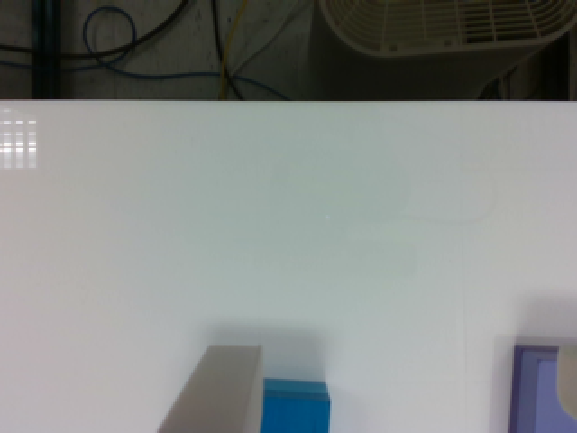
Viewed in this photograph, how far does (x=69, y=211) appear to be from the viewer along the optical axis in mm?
302

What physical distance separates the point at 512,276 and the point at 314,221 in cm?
11.1

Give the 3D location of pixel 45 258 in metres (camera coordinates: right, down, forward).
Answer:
(-0.132, 0.023, 0.303)

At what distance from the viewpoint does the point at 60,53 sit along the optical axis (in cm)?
140.5

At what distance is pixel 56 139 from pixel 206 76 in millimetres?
1165

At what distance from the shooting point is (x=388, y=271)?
0.988 feet

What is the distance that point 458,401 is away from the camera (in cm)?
30.1

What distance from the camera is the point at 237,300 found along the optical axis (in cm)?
30.1

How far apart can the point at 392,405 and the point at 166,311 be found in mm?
132

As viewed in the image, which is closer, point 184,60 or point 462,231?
point 462,231

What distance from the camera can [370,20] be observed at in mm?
1043

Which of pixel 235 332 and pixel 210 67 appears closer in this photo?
pixel 235 332

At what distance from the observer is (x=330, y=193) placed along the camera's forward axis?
0.302 meters

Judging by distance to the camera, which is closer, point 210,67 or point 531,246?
point 531,246

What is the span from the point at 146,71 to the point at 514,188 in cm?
126.6

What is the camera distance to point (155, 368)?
30.1 centimetres

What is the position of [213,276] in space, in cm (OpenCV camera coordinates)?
(-4.2, 3.3, 30.1)

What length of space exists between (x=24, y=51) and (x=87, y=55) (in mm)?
150

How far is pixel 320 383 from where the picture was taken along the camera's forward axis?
30.0 cm

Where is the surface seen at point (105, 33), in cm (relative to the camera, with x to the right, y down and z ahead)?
(-46.4, -45.9, 140.4)

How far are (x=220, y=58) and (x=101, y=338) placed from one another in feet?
3.970
